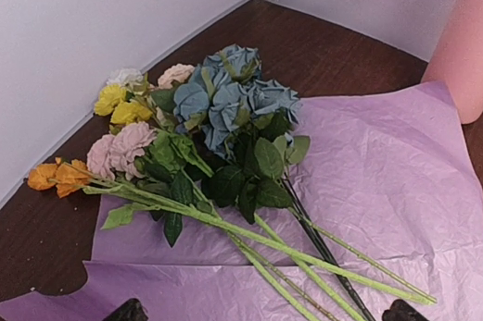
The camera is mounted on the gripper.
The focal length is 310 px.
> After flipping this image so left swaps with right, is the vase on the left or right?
Left
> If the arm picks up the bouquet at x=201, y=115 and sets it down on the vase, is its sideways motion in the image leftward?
No
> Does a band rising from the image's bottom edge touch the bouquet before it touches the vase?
Yes
